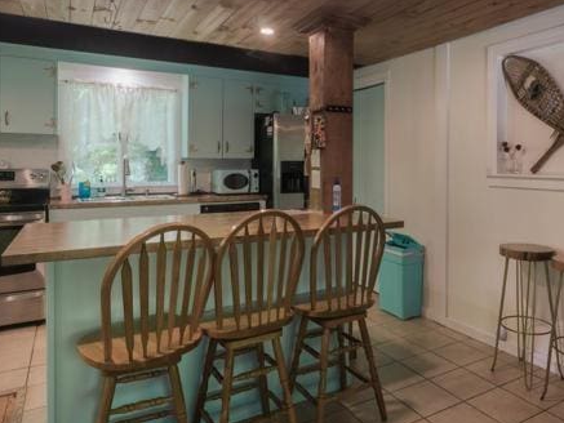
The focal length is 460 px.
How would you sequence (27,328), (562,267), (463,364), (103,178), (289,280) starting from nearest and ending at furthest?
(289,280) → (562,267) → (463,364) → (27,328) → (103,178)

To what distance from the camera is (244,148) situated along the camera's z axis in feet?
16.5

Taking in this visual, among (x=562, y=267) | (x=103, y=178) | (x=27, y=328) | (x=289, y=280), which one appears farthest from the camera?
(x=103, y=178)

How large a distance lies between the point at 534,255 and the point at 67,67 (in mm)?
4131

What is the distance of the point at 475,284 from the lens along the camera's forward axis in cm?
343

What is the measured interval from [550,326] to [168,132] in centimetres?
393

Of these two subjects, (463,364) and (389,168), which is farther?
(389,168)

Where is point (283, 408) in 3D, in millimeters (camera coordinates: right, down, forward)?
(7, 890, 2027)

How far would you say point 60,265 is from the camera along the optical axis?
190 cm

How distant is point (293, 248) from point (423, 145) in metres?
2.37

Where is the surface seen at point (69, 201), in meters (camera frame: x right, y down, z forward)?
(-1.81, -0.07, 4.04)

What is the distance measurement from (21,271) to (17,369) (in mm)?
966

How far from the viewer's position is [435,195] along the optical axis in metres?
3.78

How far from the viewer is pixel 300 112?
4.98m

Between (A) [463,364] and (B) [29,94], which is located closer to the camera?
(A) [463,364]

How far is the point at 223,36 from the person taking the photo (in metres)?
3.50

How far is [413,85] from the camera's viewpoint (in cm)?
395

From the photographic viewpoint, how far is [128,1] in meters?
2.84

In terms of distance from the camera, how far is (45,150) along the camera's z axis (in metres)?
4.35

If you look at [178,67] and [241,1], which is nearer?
[241,1]

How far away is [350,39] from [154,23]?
1319 mm

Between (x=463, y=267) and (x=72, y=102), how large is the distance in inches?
150

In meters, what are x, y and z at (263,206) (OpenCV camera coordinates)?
(-0.18, -0.04, 4.71)
